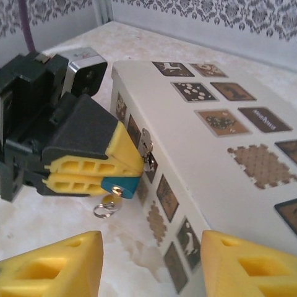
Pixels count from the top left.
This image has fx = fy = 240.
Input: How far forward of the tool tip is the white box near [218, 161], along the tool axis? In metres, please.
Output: 0.076 metres.
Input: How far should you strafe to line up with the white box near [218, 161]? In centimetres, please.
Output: Right 4.6 centimetres.
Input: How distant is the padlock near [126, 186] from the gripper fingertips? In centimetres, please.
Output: 8.2 centimetres.
